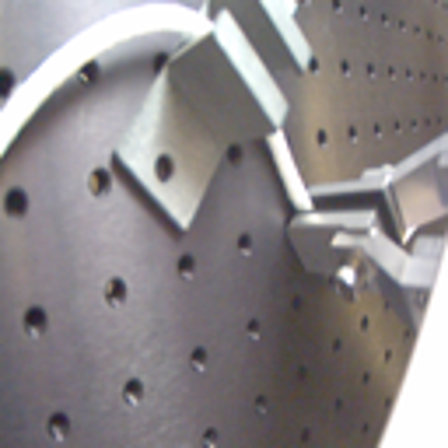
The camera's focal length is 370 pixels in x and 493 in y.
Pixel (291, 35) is 2.8 centimeters above the table.
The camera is 10.4 centimeters above the table.
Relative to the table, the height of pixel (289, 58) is 2.6 centimeters.
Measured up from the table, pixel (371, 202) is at 3.8 centimeters.
